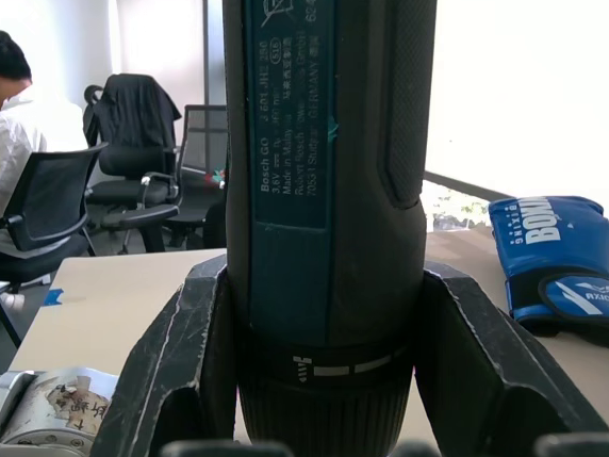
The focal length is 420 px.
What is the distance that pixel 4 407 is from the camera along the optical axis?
7.66 inches

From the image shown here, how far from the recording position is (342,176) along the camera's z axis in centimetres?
6.2

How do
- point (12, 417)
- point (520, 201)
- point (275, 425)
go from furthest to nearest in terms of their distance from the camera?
point (520, 201)
point (12, 417)
point (275, 425)

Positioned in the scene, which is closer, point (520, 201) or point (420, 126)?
point (420, 126)

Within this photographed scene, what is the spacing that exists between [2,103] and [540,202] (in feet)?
5.665

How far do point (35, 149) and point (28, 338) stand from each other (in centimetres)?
125.4

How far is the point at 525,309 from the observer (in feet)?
1.542

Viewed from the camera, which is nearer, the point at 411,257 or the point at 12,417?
the point at 411,257

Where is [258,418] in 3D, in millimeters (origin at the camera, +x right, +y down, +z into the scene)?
(-9, 38, 85)

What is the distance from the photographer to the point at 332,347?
0.071 metres

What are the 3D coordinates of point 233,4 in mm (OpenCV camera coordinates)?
(-10, -33, 60)

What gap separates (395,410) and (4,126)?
1675 millimetres

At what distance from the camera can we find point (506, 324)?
0.066 meters

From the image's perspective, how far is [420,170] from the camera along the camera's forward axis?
6.7cm

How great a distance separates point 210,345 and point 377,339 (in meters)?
0.029

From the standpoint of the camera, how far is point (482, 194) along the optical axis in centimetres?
102.2

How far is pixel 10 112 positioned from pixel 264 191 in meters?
1.717

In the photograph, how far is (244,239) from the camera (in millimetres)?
70

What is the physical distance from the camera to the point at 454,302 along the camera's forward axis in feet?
0.232

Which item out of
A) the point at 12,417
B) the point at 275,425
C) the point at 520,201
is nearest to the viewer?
the point at 275,425

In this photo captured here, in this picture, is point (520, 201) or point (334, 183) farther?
point (520, 201)

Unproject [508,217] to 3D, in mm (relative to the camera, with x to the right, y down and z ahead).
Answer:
(291, -16, 606)
